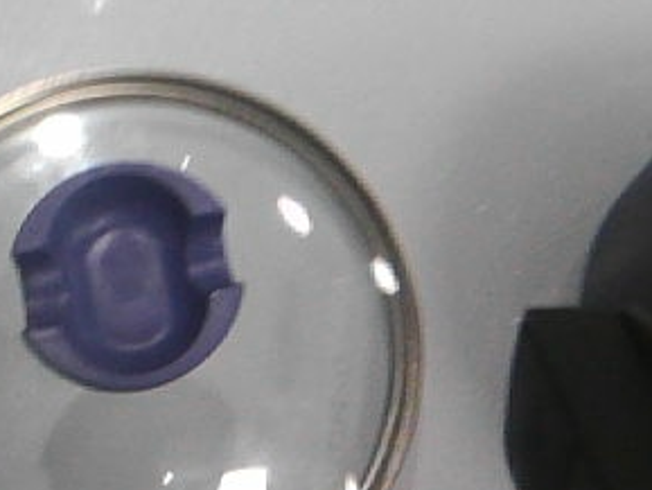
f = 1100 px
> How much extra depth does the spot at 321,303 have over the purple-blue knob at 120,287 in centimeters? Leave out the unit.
7
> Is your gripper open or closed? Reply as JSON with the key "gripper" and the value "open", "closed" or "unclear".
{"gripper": "unclear"}
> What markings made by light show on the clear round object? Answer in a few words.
Bright white glare spots
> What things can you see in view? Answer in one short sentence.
I see a clear round lid with a purple knob on a pale grey surface, and a black gripper part at the right edge.
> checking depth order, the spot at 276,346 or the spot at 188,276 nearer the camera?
spot at 188,276
